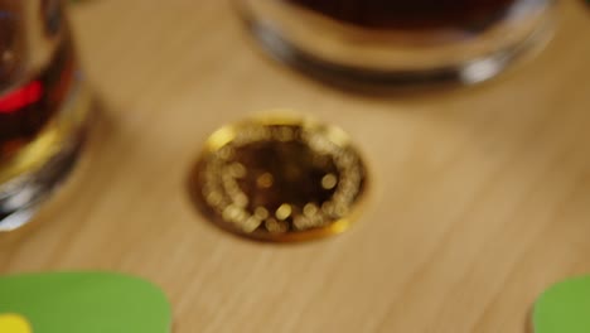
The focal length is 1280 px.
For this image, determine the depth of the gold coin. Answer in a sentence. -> From where the picture was taken, the gold coin is about 28.5 cm away.
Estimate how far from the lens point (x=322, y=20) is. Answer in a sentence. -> The distance from the camera to point (x=322, y=20) is 30.7 cm.
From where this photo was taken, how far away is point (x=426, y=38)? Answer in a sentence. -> In this image, the depth of point (x=426, y=38) is roughly 30.5 cm.
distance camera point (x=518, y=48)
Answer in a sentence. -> The z-distance from the camera to point (x=518, y=48) is 31.5 cm.
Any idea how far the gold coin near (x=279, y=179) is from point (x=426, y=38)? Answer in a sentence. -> Taking depth into account, the gold coin near (x=279, y=179) and point (x=426, y=38) are 5.2 cm apart.
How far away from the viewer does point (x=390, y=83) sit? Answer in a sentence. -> Point (x=390, y=83) sits 30.7 cm from the camera.
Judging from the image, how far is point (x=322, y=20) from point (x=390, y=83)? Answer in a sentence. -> In the real scene, point (x=322, y=20) and point (x=390, y=83) are separated by 2.2 cm, point to point.
